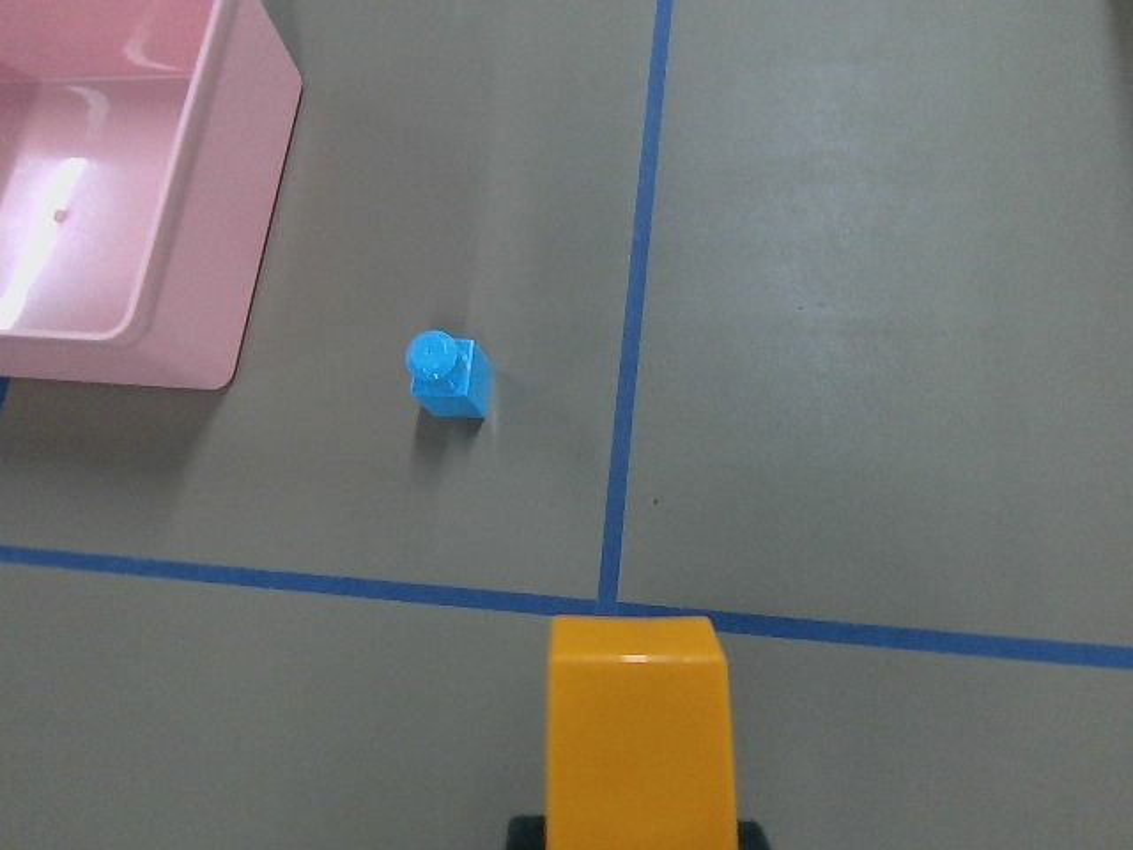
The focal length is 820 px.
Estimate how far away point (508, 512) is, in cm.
43.4
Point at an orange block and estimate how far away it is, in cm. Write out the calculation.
Location: (639, 712)
Endpoints: (547, 733), (730, 733)
Size in the image = 730 - 547 = 183 px
True size ≈ 3.2 cm
Depth = focal length * true size / size in the image = 820 * 3.2 / 183 = 14.3 cm
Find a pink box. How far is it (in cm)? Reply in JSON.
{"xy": [147, 110], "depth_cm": 55.6}
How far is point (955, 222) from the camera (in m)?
0.438
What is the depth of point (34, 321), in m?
0.521
